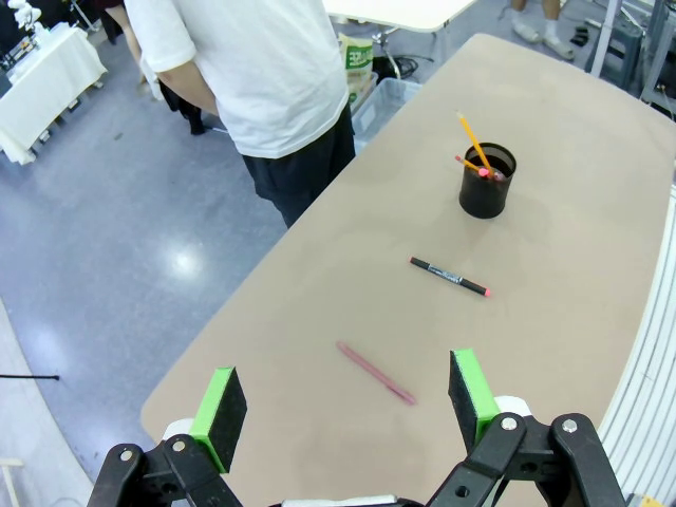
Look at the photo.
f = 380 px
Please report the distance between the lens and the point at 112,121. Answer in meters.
Around 2.679 m
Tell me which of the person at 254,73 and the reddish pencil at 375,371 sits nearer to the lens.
The reddish pencil
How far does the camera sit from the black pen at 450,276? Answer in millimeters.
Around 571 mm
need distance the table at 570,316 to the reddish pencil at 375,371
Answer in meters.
Around 0.313 m
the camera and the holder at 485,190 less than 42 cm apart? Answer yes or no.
No
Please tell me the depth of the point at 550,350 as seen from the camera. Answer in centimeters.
Around 49.5 cm
